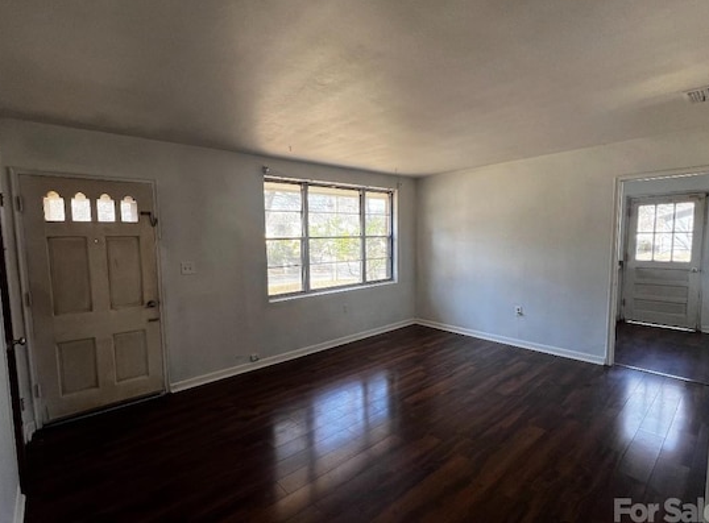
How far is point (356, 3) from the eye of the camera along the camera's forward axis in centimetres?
147

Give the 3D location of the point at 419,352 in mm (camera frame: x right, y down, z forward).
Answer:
(795, 1144, 4618)

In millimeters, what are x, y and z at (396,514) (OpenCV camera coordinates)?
(215, 1367, 1970)

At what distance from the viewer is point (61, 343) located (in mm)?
2786

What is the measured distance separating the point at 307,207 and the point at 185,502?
130 inches

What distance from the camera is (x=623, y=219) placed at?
6245 millimetres

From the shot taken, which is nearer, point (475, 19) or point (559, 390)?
point (475, 19)

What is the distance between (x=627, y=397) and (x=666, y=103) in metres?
2.44

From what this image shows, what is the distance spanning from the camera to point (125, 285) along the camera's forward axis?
309 centimetres

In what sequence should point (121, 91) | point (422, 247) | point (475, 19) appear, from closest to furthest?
1. point (475, 19)
2. point (121, 91)
3. point (422, 247)

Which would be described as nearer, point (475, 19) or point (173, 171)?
point (475, 19)

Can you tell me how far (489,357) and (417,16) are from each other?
3844mm

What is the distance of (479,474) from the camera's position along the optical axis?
7.59 ft

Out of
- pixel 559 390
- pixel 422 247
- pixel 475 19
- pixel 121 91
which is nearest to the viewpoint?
pixel 475 19

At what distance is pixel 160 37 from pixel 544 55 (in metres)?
1.91

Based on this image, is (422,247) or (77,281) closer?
(77,281)

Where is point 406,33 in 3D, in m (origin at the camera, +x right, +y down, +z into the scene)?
(0.23, -1.05, 1.71)

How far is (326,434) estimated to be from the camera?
107 inches

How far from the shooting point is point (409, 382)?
369 centimetres

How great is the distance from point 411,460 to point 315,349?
7.70 feet

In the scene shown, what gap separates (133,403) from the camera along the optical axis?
10.3ft

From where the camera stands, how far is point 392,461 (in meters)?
2.42

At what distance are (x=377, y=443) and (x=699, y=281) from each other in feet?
18.8
